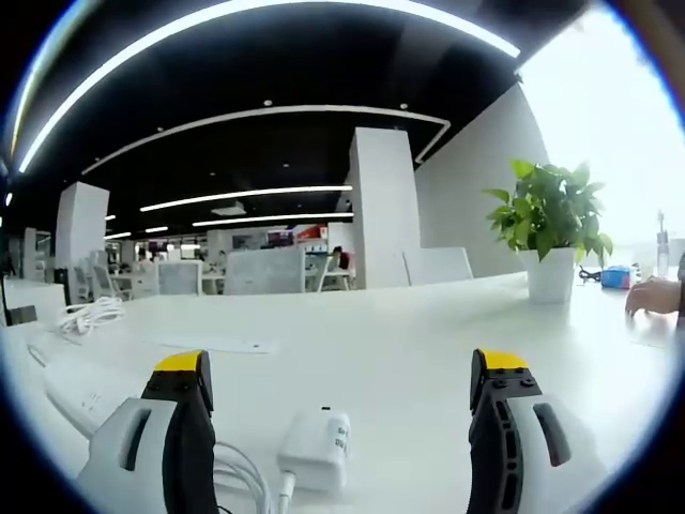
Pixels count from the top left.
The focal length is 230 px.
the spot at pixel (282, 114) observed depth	2267 mm.
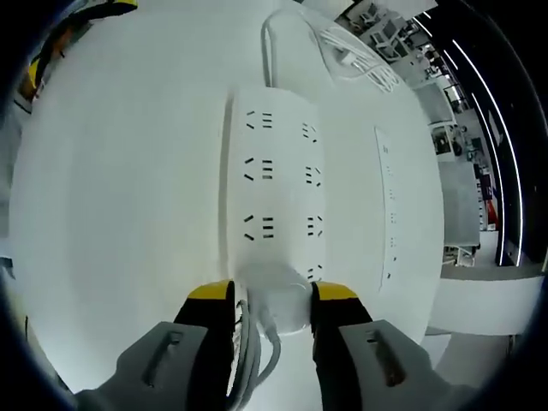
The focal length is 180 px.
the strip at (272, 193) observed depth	139 mm.
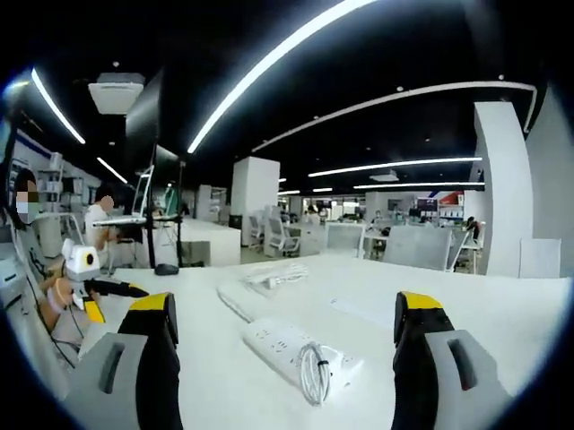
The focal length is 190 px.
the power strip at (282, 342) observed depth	249 mm.
